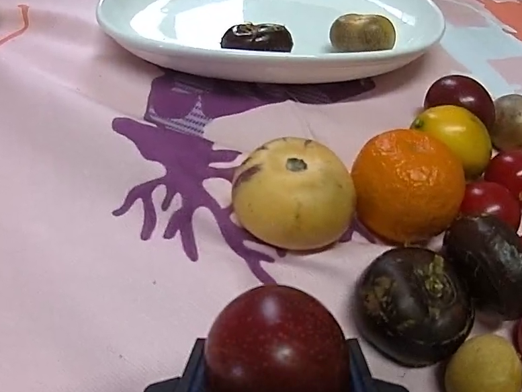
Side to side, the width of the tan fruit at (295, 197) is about 0.044 metres.
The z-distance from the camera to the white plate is 0.286 metres.
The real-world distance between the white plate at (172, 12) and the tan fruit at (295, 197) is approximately 0.240 metres.
